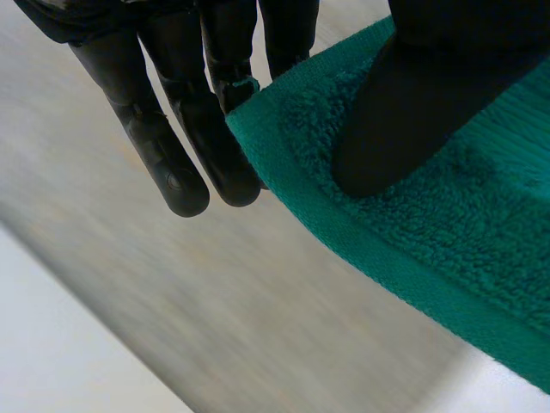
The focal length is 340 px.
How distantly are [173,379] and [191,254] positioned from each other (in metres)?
0.19

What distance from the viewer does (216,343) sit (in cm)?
51.2

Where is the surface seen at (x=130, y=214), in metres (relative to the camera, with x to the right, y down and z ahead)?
(-0.229, 0.008, 0.529)

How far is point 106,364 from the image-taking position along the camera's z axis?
46.1cm

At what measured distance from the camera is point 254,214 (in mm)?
521

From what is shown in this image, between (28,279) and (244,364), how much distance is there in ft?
1.11

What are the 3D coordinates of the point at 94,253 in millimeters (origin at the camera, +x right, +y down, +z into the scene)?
(-284, 69, 526)

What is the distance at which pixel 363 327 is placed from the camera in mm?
505

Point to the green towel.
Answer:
(430, 233)

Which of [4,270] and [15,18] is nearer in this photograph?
[4,270]

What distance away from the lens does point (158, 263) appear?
0.52 metres

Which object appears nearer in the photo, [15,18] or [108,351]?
[108,351]

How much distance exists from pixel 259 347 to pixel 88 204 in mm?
349

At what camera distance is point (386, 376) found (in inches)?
19.66

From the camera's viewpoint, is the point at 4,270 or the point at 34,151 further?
the point at 34,151

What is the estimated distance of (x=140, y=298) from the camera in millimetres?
520

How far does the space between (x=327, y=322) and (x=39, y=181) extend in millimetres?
506

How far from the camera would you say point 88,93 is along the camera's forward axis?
545 millimetres
